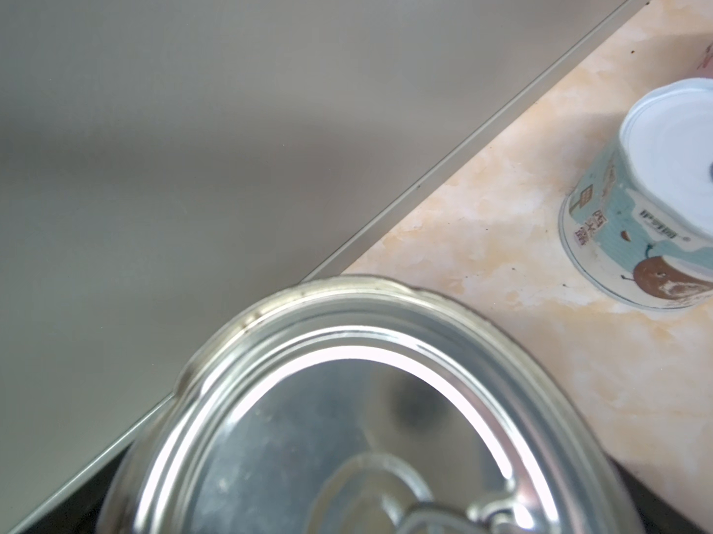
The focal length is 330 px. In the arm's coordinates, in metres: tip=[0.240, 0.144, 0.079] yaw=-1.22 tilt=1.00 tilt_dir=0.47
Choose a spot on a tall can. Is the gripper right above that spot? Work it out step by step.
Tall can: pixel (705, 201)
Where the gripper would land: (381, 420)
Gap right in the picture ≈ 0.125 m
Gap up in the picture ≈ 0.062 m
Picture right, in the arm's axes = (cos(yaw), sin(yaw)) = (cos(-1.22), sin(-1.22)) = (0.344, -0.939)
Picture up, in the arm's axes = (-sin(yaw), cos(yaw)) = (0.939, 0.344)
Move = gap right × picture right + gap up × picture up = 0.125 × (0.344, -0.939) + 0.062 × (0.939, 0.344) = (0.101, -0.096) m
New position = tip + move = (0.240, 0.144) + (0.101, -0.096) = (0.341, 0.048) m
Length of the move = √(0.101² + (-0.096)²) = 0.139 m
Lined up (within 0.02 m)? 0.139 ≥ 0.02, so no
